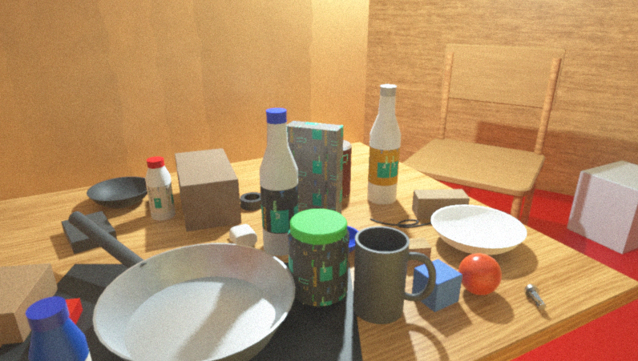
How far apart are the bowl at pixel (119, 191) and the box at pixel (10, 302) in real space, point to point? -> 41.9cm
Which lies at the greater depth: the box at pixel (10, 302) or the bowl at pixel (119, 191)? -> the bowl
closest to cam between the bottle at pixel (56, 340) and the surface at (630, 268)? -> the bottle at pixel (56, 340)
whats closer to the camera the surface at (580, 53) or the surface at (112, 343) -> the surface at (112, 343)
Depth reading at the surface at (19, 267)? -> 59.9cm
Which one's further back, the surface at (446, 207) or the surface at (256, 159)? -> the surface at (256, 159)
